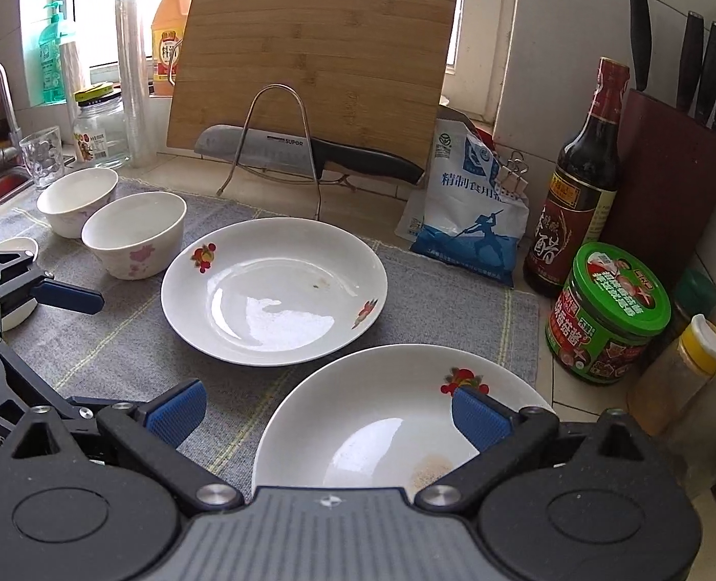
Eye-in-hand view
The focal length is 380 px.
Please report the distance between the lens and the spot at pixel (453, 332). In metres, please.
roughly 0.312 metres
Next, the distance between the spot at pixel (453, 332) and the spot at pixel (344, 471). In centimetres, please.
roughly 15.5 centimetres
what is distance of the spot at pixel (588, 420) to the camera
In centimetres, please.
roughly 25.1 centimetres
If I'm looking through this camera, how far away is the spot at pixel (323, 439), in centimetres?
roughly 21.3 centimetres
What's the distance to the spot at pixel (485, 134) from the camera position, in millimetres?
roughly 389 millimetres
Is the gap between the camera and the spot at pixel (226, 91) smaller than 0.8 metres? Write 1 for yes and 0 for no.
1
